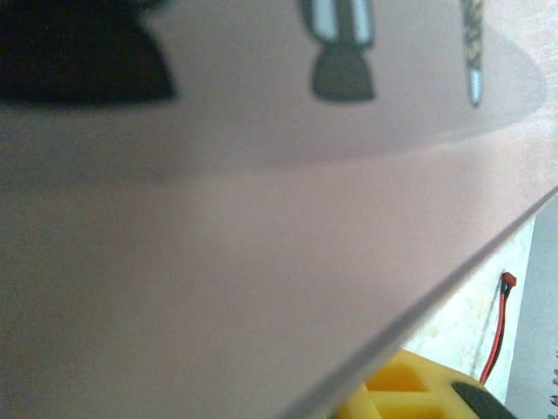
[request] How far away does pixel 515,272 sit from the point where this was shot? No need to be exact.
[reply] 0.42 m.
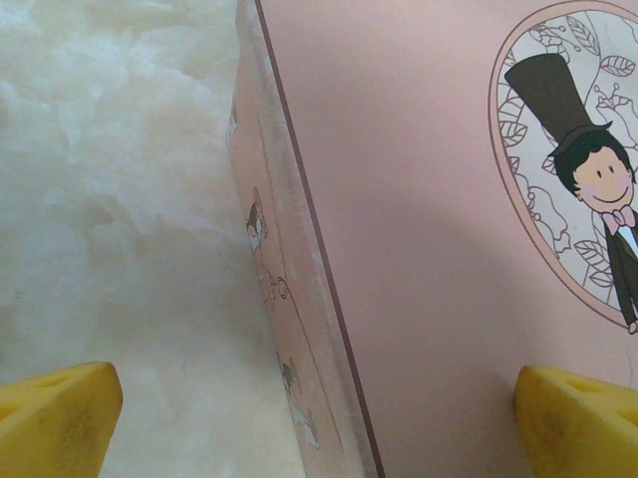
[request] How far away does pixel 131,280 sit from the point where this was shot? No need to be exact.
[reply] 0.16 m.
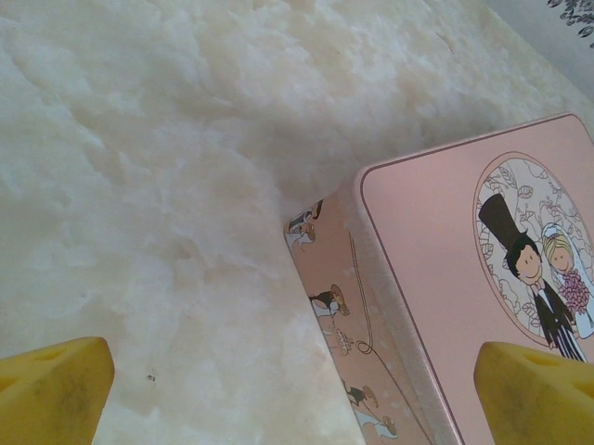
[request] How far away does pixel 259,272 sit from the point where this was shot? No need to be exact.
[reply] 0.23 m.
